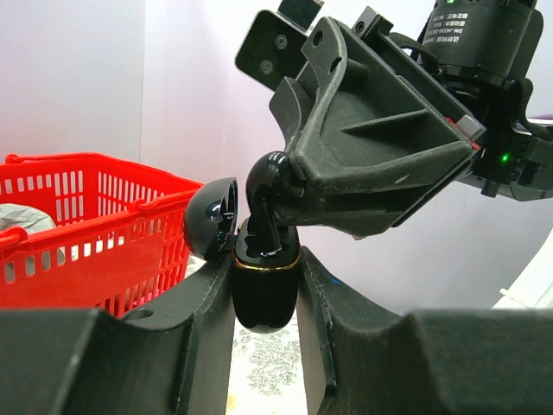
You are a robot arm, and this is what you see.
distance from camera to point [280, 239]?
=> Along the camera's viewing axis, point [280, 239] is 4.7 in out.
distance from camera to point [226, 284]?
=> Along the camera's viewing axis, point [226, 284] is 4.1 in out.
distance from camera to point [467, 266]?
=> Along the camera's viewing axis, point [467, 266] is 25.9 in out.
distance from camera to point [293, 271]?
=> Along the camera's viewing axis, point [293, 271] is 4.6 in out.
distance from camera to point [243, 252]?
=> Along the camera's viewing axis, point [243, 252] is 4.4 in out.
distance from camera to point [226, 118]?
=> Along the camera's viewing axis, point [226, 118] is 30.1 in out.
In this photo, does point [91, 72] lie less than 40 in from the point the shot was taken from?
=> Yep
